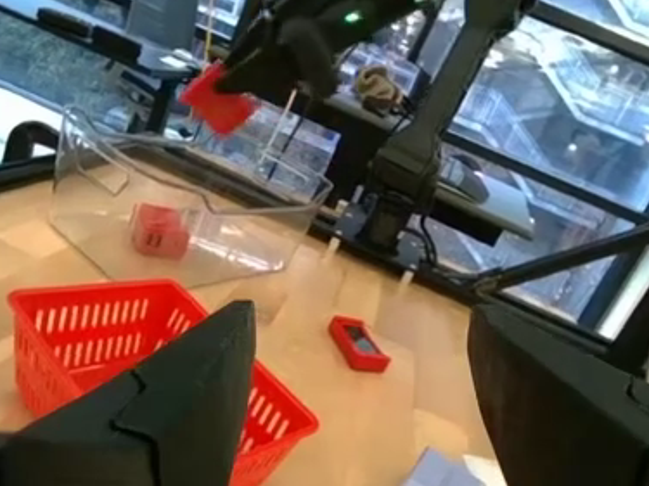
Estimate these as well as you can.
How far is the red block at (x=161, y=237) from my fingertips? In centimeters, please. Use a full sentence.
The distance separating the red block at (x=161, y=237) from the fingertips is 39.1 cm.
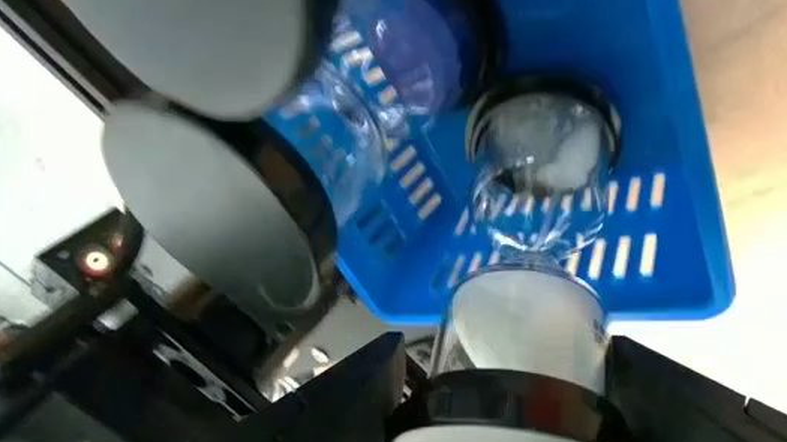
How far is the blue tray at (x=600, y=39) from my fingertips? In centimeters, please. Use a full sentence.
The distance separating the blue tray at (x=600, y=39) from the fingertips is 9.2 cm.
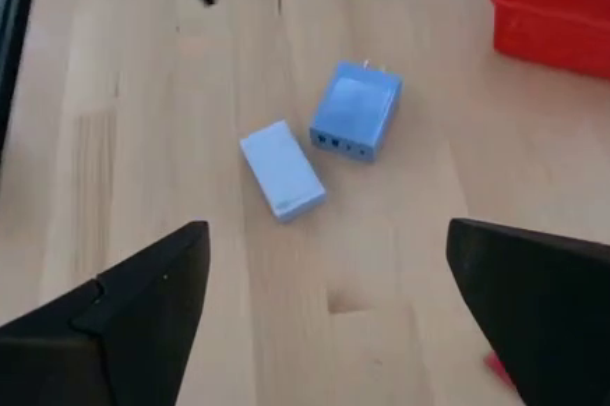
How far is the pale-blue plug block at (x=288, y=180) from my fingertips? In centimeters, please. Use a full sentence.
The distance separating the pale-blue plug block at (x=288, y=180) from the fingertips is 18.2 cm.
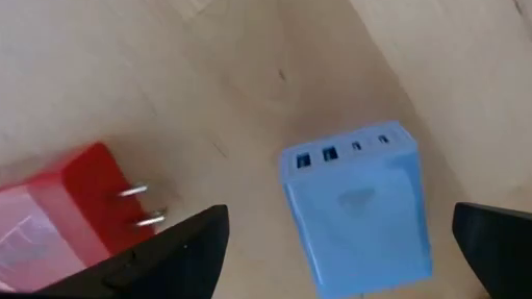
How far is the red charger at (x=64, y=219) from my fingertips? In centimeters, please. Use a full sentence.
The distance separating the red charger at (x=64, y=219) from the fingertips is 8.8 cm.
